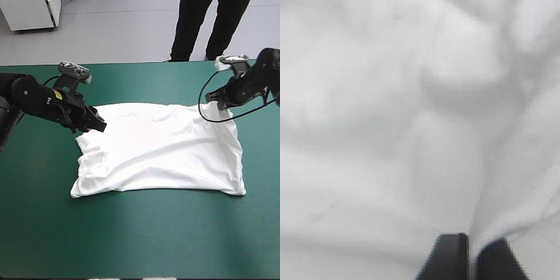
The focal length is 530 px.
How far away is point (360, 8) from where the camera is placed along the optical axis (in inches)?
10.37

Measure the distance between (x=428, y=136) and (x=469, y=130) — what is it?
0.020 m

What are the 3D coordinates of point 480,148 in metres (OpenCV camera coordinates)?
(0.028, 0.004, 0.249)

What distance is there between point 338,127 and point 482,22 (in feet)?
0.282

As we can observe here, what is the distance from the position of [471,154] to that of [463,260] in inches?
5.81

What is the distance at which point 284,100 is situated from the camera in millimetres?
271

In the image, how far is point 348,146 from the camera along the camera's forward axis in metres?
0.265

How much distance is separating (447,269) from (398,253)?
15.5 centimetres

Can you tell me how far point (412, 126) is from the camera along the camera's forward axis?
25.9 centimetres

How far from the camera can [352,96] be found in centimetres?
26.4

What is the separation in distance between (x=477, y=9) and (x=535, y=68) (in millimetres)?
41

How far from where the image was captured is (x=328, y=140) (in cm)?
26.6

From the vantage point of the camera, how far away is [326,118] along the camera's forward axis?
265 millimetres

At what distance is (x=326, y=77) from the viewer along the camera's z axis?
0.269 metres

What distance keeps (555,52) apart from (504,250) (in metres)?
0.145

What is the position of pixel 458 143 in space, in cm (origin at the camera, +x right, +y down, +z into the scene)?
(1.8, 0.2, 25.2)

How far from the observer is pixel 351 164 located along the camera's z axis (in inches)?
10.40

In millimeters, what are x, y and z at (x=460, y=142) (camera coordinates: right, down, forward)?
(19, 1, 252)
